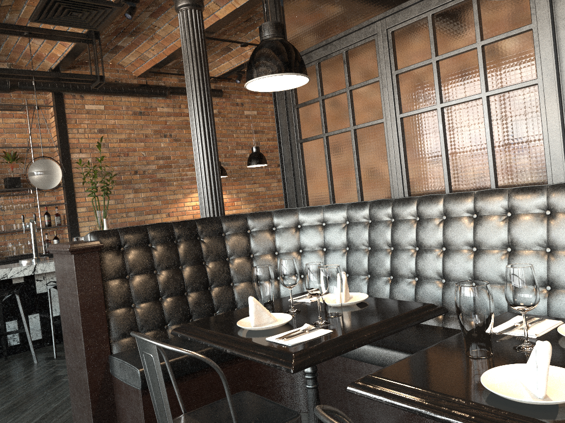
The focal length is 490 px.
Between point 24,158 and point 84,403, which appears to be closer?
point 84,403

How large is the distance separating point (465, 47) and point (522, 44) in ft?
1.10

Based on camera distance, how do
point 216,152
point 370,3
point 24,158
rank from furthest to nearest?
1. point 24,158
2. point 216,152
3. point 370,3

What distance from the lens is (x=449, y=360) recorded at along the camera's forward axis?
1394 millimetres

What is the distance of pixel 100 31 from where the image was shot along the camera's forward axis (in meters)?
5.75

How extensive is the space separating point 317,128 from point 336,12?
2.98 feet

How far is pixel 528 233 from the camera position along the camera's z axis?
2.32m

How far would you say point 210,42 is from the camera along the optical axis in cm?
715

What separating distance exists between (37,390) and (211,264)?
6.05ft

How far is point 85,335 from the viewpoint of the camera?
107 inches

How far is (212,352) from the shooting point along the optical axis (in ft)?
8.83

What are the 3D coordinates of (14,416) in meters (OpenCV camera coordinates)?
(-1.83, 1.40, 3.33)

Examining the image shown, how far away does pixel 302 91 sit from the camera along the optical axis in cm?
417

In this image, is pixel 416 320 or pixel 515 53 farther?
pixel 515 53

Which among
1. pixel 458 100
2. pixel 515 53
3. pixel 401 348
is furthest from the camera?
pixel 458 100

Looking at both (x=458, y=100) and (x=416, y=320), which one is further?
(x=458, y=100)

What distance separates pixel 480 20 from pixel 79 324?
115 inches

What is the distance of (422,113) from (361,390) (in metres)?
2.38

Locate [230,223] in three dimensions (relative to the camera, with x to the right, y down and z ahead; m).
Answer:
(-0.36, 0.09, 3.42)

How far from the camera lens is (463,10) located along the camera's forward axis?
298cm

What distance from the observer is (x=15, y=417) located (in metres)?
3.31

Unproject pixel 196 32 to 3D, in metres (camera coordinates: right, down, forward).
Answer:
(-0.68, -1.42, 3.89)

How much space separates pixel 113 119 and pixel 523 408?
740 cm
